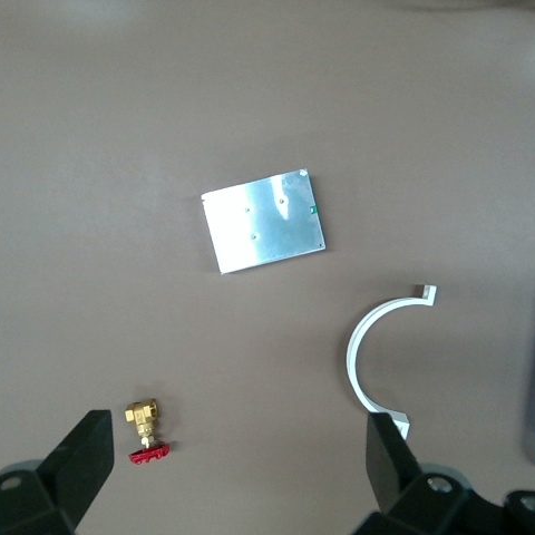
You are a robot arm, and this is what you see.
Q: From the camera's perspective, if the gripper moves sideways to knock the white curved bracket aside, is the gripper side closest to the white curved bracket its right or left?
Options: left | right
A: right
Q: Which image half, left or right, should the arm drop a lid in so it is on the other side from the white curved bracket?
Options: right | left
A: left
